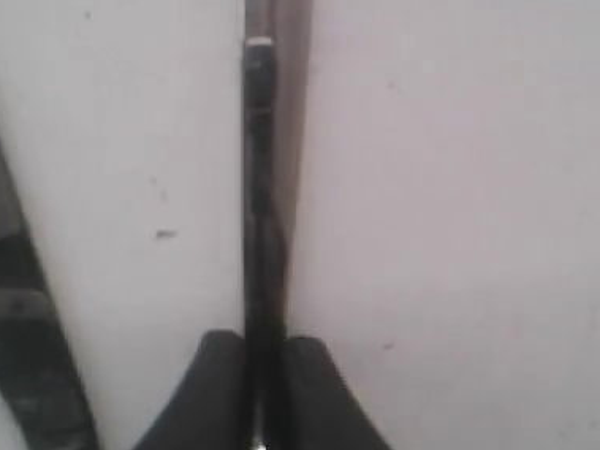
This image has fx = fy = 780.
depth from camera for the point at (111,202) 4.6 in
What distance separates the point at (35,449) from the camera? 4.8 in
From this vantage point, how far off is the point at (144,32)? 4.4 in
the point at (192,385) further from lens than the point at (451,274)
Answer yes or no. no
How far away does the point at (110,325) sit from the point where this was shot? 4.7 in
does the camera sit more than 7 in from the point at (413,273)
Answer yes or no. no
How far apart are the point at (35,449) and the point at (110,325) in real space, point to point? 0.9 in
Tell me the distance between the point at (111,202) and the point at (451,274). 2.1 in
